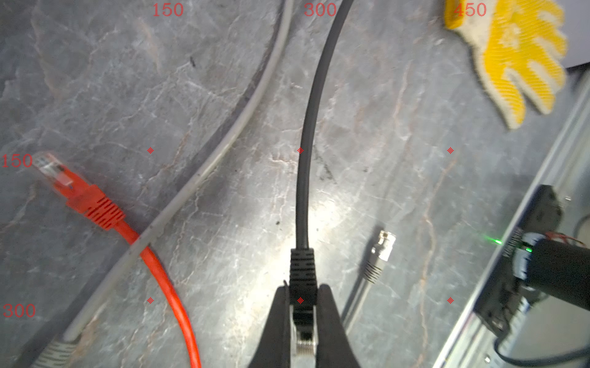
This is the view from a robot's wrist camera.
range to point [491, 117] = 23.6 cm
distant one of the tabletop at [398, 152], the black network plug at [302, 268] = the tabletop
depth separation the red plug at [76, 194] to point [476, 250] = 14.2 cm
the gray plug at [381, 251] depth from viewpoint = 18.0 cm
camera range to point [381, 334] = 20.1 cm
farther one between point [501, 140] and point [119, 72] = point [501, 140]
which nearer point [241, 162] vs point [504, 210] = point [241, 162]
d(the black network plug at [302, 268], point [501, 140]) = 29.6 cm
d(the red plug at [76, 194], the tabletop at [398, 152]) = 22.3 cm
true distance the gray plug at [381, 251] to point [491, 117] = 20.1 cm
